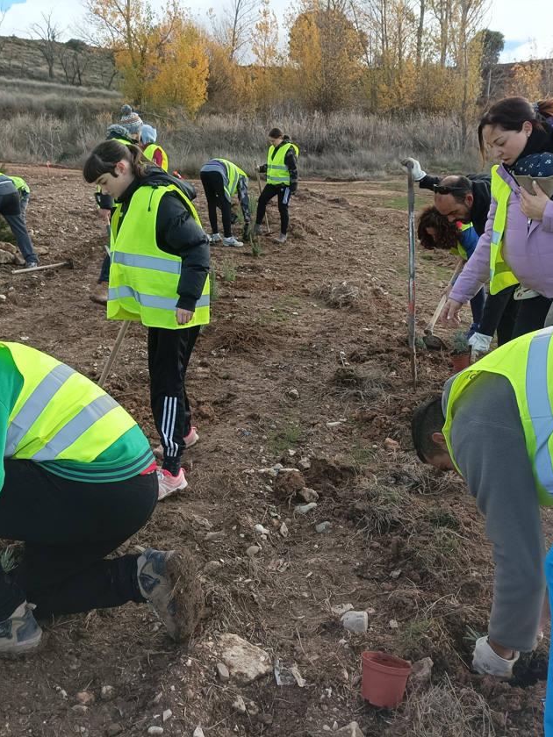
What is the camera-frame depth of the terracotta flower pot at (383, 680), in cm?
216.8
